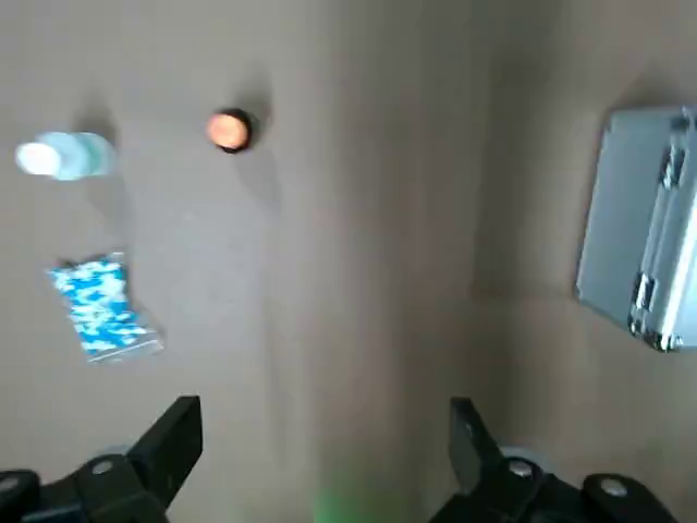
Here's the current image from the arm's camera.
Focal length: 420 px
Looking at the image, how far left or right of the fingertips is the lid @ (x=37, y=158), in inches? Around 11.0 inches left.
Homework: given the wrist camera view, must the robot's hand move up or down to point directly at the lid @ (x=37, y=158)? Should be up.
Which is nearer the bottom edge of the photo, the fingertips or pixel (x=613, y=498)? Pixel (x=613, y=498) is nearer the bottom of the photo than the fingertips.
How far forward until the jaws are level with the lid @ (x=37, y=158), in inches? Close to 9.3 inches.
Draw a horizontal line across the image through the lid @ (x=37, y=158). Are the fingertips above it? No.
